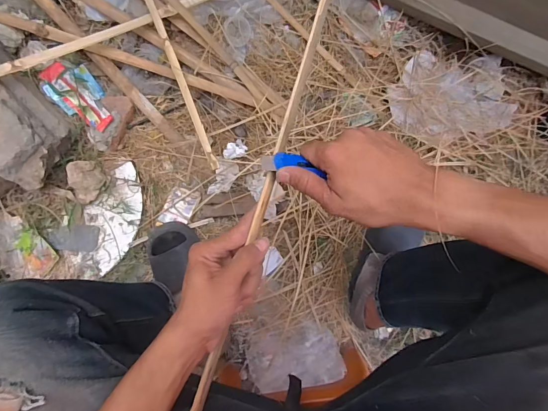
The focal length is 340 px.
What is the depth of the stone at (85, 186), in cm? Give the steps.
Endpoints: (85, 160), (85, 205)
Real size ≈ 10.5 cm
Apparent size = 205 − 160 = 45 px
Depth = focal length × real size / apparent size = 340 × 10.5 / 45 = 79.3 cm
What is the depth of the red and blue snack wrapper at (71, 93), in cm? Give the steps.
Endpoints: (48, 65), (108, 126)
Real size ≈ 20.3 cm
Apparent size = √((108 − 48)² + (126 − 65)²) = 86 px
Depth = focal length × real size / apparent size = 340 × 20.3 / 86 = 80.3 cm
